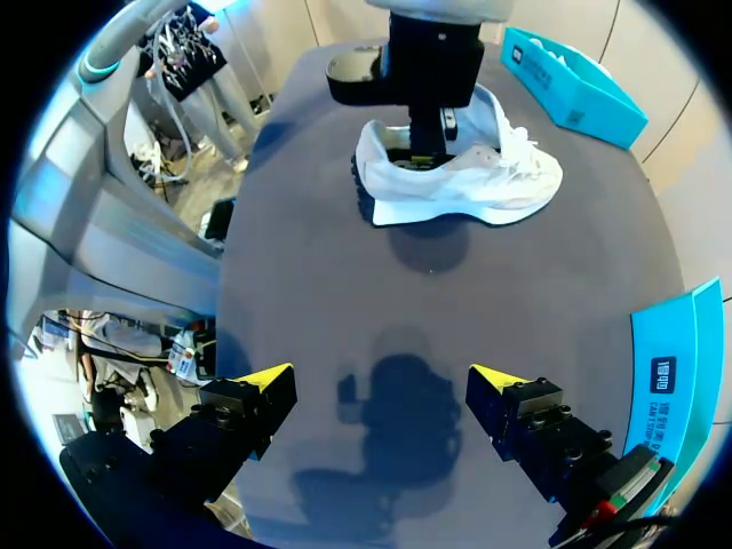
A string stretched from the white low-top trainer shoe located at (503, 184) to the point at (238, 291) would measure 0.372 metres.
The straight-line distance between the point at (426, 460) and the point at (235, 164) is 1.927 metres.
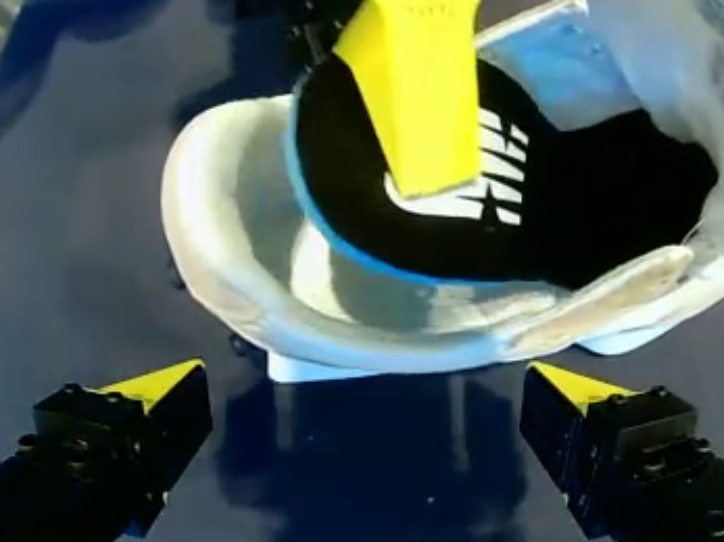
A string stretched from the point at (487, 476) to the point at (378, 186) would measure 0.155 metres.
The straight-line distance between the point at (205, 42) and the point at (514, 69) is 0.200 metres.
